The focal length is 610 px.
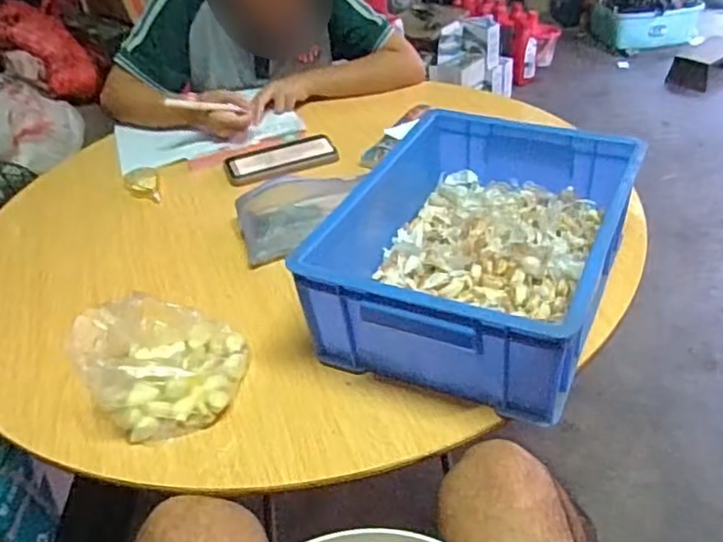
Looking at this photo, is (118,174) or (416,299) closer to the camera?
(416,299)

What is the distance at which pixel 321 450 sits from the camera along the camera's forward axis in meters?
0.553

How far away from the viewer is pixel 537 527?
458 millimetres

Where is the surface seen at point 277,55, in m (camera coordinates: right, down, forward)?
(-0.147, -0.395, 1.241)

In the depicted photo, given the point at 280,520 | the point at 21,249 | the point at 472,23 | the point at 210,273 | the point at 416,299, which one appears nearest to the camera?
the point at 416,299

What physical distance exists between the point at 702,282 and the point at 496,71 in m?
1.369

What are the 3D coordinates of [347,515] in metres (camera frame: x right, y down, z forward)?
(-0.022, 0.410, 0.996)

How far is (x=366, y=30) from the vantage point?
1199 mm

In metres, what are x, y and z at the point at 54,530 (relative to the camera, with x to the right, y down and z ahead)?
(-0.413, 0.357, 0.861)

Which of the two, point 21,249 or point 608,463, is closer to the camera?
point 21,249

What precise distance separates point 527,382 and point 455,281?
0.632 ft

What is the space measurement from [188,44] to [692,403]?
46.48 inches

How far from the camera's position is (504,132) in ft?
2.525

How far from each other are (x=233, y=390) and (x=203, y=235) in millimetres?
311

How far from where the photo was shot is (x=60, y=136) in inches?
60.18

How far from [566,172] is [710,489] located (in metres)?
0.677

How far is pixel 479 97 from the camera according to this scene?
3.794 ft

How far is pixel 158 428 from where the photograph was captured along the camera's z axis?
1.955 ft

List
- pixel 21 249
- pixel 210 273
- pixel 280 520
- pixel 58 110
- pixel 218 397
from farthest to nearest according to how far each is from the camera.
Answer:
pixel 58 110
pixel 280 520
pixel 21 249
pixel 210 273
pixel 218 397

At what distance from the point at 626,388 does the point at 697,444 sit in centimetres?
17.2

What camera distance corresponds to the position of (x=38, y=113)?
4.961ft

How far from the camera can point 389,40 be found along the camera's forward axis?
1.187m
